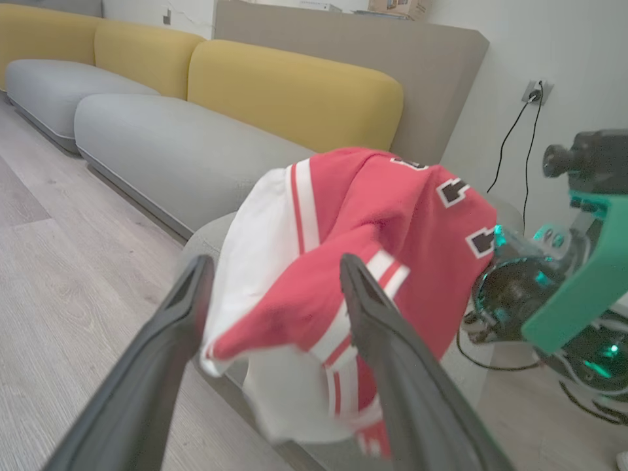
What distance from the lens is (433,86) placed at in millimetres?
1296

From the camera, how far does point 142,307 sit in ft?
2.70

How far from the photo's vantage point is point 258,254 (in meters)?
0.20

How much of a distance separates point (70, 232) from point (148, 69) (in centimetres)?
132.3

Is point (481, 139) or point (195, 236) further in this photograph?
point (481, 139)

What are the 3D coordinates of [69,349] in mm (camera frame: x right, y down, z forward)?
(-551, 259, 670)

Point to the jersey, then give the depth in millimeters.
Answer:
[384,216], 161 millimeters

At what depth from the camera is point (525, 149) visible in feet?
4.66

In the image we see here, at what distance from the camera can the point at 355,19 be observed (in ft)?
4.59

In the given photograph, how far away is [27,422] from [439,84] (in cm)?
158.0

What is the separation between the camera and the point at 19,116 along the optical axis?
6.001 feet

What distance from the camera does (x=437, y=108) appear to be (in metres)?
1.31

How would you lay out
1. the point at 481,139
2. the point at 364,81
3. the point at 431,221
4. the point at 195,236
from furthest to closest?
1. the point at 481,139
2. the point at 364,81
3. the point at 195,236
4. the point at 431,221

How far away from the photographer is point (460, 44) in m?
1.21

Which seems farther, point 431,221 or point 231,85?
point 231,85

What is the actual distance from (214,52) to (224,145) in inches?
34.27

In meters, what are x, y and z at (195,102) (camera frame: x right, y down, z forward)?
(-0.663, -0.750, 1.721)

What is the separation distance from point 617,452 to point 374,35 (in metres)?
1.59
